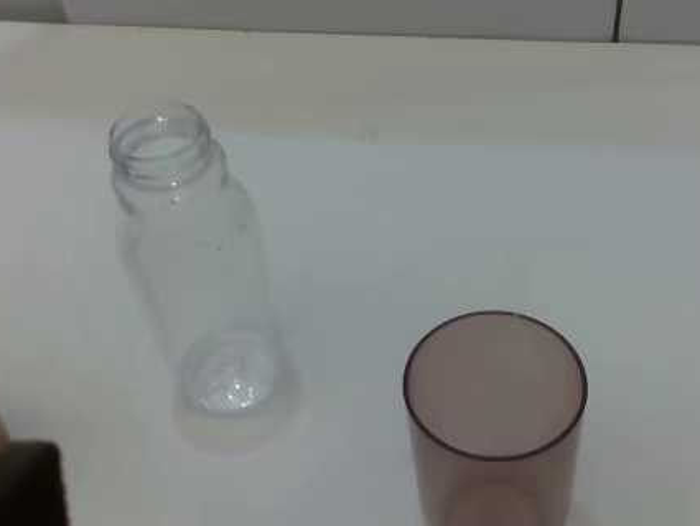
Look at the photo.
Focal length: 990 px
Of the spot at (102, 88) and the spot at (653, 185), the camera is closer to the spot at (653, 185).
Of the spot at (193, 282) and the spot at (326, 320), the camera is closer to the spot at (193, 282).
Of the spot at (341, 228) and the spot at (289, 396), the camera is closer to the spot at (289, 396).
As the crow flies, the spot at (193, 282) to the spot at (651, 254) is 251 millimetres.
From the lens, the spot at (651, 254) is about 532 millimetres away.
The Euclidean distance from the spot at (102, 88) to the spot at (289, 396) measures 301 millimetres.
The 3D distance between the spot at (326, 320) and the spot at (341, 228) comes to 68 millimetres.
